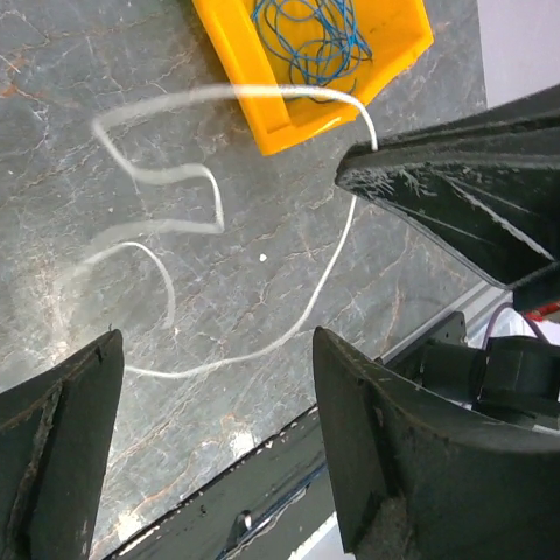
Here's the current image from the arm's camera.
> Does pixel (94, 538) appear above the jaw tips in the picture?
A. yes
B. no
B
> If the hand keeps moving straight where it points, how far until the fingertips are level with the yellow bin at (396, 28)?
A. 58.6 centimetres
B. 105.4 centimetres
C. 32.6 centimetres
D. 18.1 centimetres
C
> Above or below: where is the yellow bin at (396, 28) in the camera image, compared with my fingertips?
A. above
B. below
A
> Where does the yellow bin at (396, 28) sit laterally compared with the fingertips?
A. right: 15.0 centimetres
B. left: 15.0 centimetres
A
